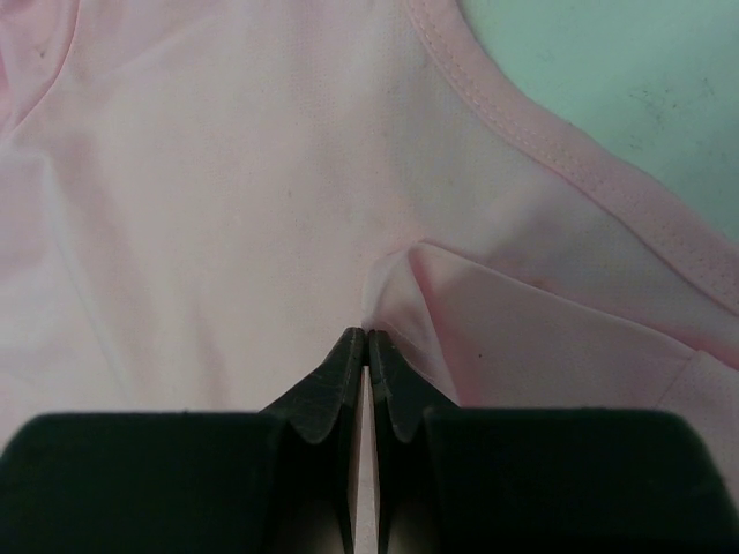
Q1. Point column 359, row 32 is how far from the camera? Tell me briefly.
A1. Point column 359, row 32 lies at roughly 15.5 centimetres from the camera.

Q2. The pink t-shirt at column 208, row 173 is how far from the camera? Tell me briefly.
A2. The pink t-shirt at column 208, row 173 lies at roughly 18.6 centimetres from the camera.

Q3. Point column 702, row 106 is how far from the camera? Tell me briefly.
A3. Point column 702, row 106 lies at roughly 12.1 centimetres from the camera.

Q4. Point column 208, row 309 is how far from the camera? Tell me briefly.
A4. Point column 208, row 309 lies at roughly 19.2 centimetres from the camera.

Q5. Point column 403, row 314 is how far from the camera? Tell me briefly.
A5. Point column 403, row 314 lies at roughly 16.1 centimetres from the camera.

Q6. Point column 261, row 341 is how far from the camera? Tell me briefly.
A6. Point column 261, row 341 lies at roughly 18.3 centimetres from the camera.

